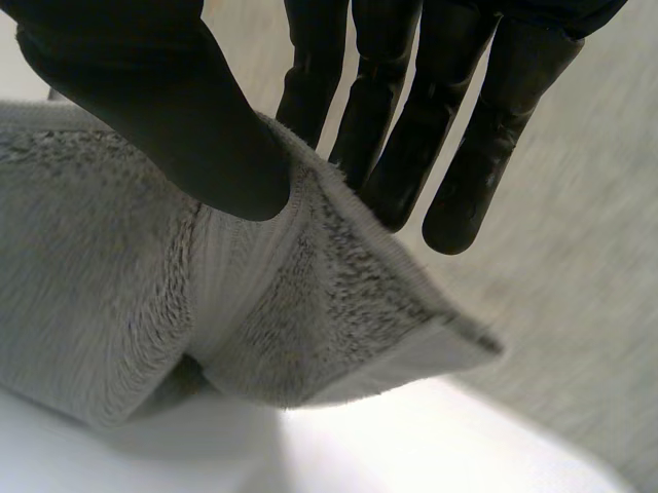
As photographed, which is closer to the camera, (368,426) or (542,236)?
(368,426)

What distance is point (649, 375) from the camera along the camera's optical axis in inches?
21.78

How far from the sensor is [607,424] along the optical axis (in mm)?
573

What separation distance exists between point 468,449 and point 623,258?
0.343 m

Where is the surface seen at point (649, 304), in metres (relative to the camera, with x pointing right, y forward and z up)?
(0.442, 0.547, -0.084)

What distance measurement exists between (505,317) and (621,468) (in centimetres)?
25.9

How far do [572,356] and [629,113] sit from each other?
0.347 m

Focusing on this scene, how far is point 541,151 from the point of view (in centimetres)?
57.7

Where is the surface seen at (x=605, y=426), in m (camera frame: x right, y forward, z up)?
(0.401, 0.574, -0.263)

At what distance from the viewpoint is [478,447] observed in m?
0.463

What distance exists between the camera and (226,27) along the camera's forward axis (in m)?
0.721

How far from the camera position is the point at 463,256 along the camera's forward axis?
0.620 metres

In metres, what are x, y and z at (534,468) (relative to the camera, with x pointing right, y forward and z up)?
(0.250, 0.479, -0.270)

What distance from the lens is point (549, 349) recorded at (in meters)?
0.591

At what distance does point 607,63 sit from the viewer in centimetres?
54.5

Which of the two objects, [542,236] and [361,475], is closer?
[361,475]

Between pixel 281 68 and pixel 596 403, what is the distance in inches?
28.19

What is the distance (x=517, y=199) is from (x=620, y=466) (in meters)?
0.406

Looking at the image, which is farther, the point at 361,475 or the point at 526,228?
the point at 526,228

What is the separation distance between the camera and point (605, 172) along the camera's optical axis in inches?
21.82

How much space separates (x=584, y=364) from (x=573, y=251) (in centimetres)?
16.4
